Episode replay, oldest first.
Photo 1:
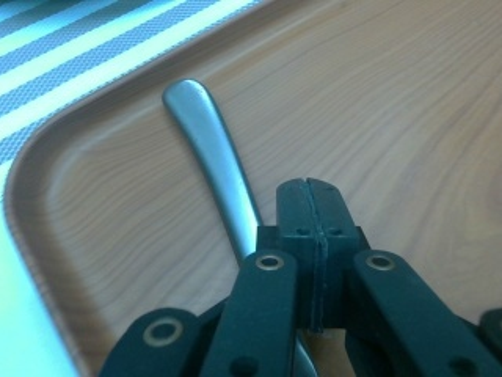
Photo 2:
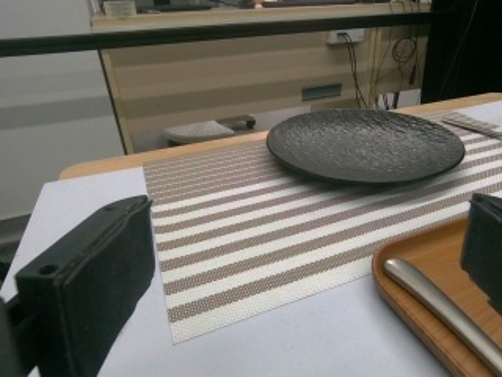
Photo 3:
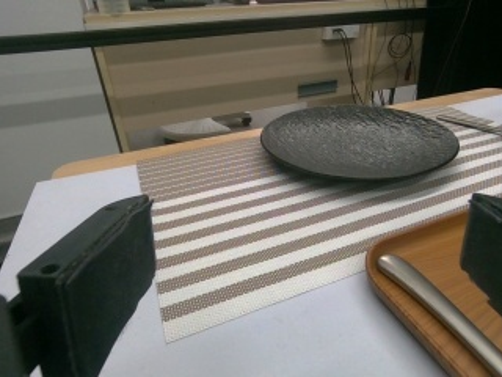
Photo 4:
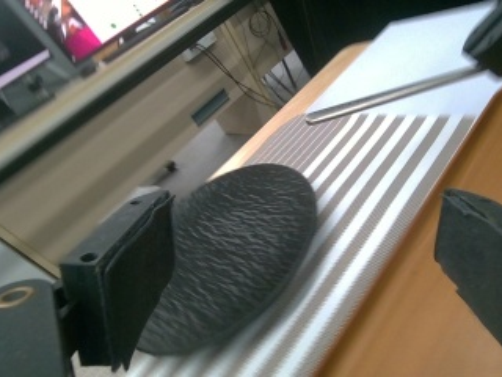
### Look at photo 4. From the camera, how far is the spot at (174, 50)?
107.9cm

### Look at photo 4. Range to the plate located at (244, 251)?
30.1cm

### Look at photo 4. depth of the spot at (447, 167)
24.6cm

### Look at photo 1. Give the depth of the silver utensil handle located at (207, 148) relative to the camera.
12.3cm

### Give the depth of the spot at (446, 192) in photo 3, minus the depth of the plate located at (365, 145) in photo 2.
-9.1cm

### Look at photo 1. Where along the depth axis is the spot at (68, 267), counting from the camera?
10.8cm

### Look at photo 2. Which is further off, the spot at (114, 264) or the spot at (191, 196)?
The spot at (191, 196)

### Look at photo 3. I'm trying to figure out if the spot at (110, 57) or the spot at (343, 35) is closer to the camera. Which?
The spot at (110, 57)

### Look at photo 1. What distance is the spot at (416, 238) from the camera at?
10.7cm

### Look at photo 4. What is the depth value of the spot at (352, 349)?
19.5cm

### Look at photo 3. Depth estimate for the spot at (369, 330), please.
17.9cm

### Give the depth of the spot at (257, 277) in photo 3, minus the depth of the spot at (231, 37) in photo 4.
-128.4cm

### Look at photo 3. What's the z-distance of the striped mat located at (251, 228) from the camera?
26.6cm

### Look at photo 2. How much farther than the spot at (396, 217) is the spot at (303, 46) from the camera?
116.4cm

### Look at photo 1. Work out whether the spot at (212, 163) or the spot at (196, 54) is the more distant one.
The spot at (196, 54)

